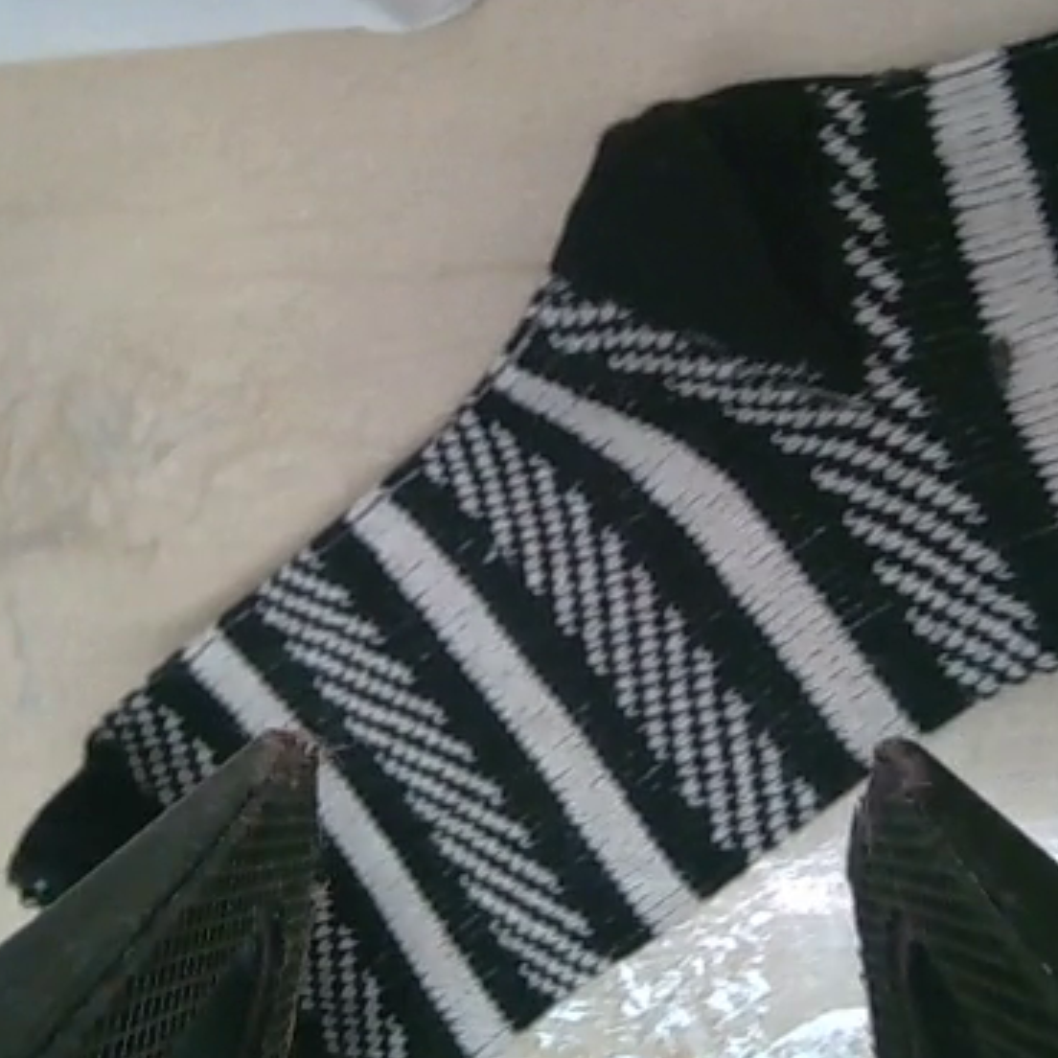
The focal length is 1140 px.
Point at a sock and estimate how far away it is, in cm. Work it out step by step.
Pixel: (875, 481)
Opposite edges: (630, 122), (941, 725)
Size in the image = √((941 - 630)² + (725 - 122)²) = 678 px
True size ≈ 9.4 cm
Depth = focal length × true size / size in the image = 1140 × 9.4 / 678 = 15.8 cm
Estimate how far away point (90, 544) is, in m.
0.219
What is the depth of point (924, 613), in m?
0.156
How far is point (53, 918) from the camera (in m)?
0.068
